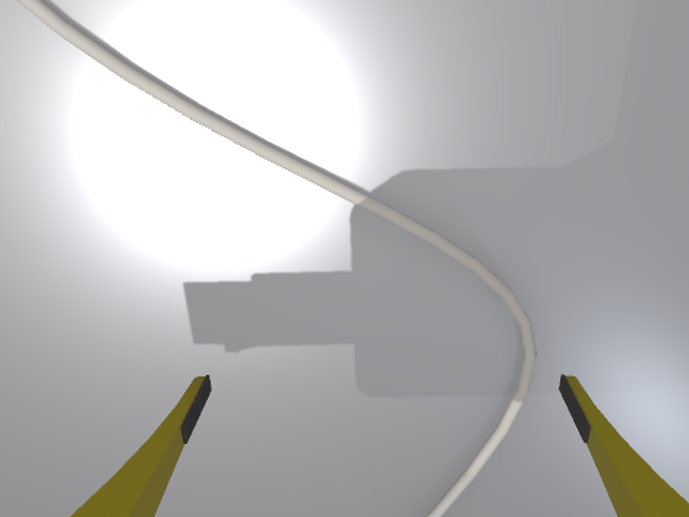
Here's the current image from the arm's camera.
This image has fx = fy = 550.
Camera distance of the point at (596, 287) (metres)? ~0.163 metres
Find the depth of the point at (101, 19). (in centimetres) ~13.8 centimetres
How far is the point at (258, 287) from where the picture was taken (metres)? ~0.167 metres
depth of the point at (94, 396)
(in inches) ~7.3 inches
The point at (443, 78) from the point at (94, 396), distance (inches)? ~5.8 inches
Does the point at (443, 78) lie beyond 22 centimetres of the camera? no
